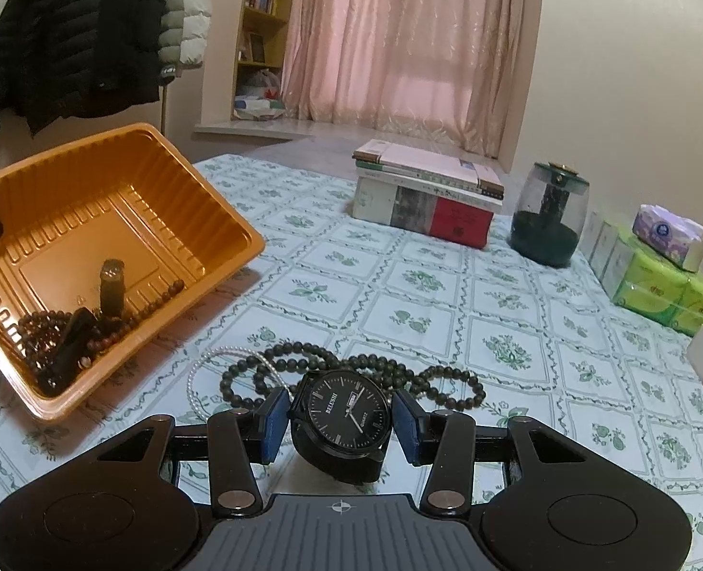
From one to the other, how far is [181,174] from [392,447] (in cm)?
32.3

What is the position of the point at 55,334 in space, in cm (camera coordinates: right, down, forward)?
(-23.1, 3.4, 20.6)

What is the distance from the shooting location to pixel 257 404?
0.219 metres

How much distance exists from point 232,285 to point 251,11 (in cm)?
204.8

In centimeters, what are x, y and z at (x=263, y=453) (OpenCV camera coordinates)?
(-2.4, 4.5, 8.6)

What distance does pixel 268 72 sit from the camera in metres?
1.930

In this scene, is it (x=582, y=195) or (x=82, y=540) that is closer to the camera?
(x=82, y=540)

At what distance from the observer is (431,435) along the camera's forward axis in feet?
0.305

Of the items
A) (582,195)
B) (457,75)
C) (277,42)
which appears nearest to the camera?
(582,195)

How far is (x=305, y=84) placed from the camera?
6.426 feet

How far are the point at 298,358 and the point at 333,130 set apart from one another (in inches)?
63.61

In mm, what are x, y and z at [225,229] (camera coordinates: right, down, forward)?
(-126, -57, 343)

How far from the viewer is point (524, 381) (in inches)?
11.00

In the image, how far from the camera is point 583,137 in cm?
106.9

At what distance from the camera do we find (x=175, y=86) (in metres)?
1.336

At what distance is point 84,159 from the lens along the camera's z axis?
0.259 metres

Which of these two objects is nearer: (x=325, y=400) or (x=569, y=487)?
(x=569, y=487)

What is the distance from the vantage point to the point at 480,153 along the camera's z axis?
184.2cm

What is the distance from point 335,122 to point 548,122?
129.1 cm

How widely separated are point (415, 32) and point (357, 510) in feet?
7.395

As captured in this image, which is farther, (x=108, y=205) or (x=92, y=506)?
(x=108, y=205)

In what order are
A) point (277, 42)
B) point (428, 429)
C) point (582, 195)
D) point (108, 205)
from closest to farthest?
point (428, 429) < point (108, 205) < point (582, 195) < point (277, 42)

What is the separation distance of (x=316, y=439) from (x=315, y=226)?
41.1cm
